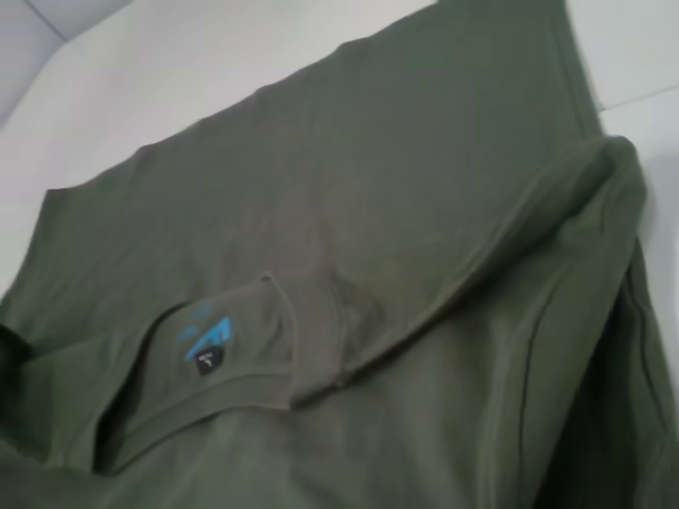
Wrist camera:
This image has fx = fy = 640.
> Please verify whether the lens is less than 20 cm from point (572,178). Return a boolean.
False
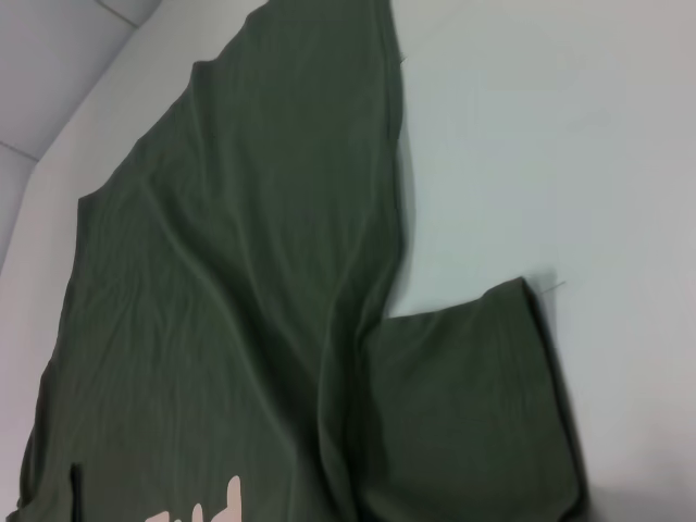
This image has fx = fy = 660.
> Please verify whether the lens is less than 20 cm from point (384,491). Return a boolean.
False
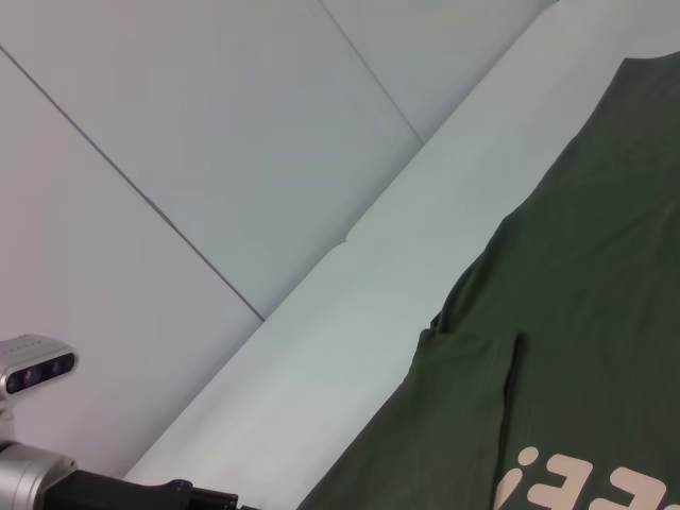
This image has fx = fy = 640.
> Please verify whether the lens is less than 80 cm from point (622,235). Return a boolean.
True
